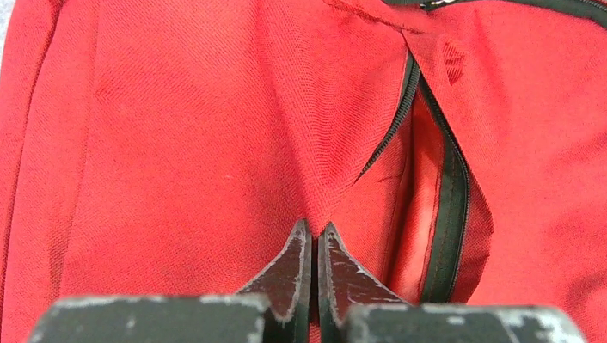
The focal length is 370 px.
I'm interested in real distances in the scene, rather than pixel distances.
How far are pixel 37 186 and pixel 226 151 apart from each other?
0.103 m

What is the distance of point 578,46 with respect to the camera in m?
0.210

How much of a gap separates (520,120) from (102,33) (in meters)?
0.239

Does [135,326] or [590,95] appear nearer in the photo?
[135,326]

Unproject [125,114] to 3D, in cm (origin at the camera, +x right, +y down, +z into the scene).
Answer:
(-9.0, -2.9, 19.3)

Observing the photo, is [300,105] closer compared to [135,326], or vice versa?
[135,326]

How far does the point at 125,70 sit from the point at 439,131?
0.544 ft

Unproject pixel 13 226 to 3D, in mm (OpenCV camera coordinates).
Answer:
(-153, 29, 202)

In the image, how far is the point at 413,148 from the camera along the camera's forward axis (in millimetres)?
221

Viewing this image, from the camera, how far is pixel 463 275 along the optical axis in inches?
7.92

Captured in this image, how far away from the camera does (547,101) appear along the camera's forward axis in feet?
0.721

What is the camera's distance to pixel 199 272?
0.644 feet

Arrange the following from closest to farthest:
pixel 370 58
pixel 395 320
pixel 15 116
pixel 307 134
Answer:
1. pixel 395 320
2. pixel 307 134
3. pixel 370 58
4. pixel 15 116

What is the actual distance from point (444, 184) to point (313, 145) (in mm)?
93

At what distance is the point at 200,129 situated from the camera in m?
0.193

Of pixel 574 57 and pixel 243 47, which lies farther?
pixel 574 57

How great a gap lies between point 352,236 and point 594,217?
15.1cm

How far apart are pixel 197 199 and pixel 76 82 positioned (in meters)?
0.089

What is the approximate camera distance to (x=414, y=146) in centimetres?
21.8

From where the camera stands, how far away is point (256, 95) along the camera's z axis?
0.184 m

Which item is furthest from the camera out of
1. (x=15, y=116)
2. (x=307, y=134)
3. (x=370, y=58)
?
(x=15, y=116)

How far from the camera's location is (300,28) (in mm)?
176

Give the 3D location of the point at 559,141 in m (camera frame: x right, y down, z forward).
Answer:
(0.158, -0.019, 0.221)
